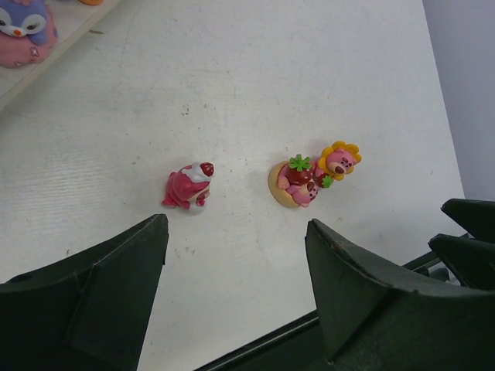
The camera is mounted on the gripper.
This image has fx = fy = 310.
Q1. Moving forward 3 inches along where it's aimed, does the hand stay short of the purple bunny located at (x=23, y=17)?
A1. Yes

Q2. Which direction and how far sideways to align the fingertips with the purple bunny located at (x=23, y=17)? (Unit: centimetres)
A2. Left 11.9 centimetres

